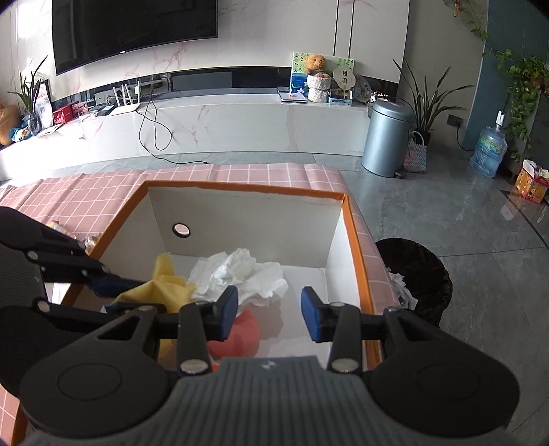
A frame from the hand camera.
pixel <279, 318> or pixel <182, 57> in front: Pixel <279, 318>
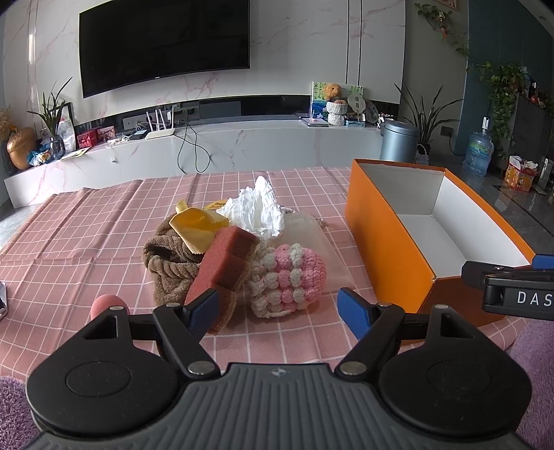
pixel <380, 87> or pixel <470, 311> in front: Pixel <470, 311>
